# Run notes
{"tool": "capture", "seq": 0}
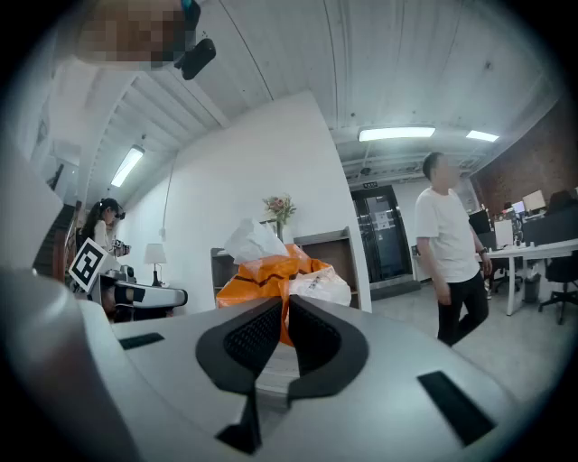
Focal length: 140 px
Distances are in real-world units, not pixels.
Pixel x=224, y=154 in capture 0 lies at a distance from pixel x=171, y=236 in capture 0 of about 1.09 m.
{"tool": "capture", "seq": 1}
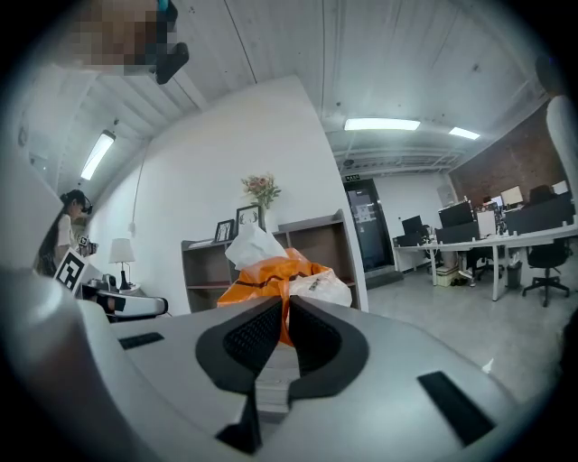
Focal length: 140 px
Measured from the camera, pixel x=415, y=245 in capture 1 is 2.21 m away.
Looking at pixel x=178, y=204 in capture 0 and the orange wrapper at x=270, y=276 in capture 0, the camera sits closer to the orange wrapper at x=270, y=276 in capture 0.
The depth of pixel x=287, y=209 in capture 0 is 0.78 m.
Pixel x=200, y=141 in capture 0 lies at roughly 1.46 m from the camera.
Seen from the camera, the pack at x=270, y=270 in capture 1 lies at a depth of 0.12 m.
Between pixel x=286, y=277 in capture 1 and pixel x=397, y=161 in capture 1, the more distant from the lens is pixel x=397, y=161 in capture 1.
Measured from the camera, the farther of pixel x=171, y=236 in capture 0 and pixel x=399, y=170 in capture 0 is pixel x=399, y=170 in capture 0.
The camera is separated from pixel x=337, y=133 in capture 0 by 1.78 m.
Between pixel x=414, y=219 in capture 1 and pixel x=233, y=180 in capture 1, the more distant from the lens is pixel x=414, y=219 in capture 1.
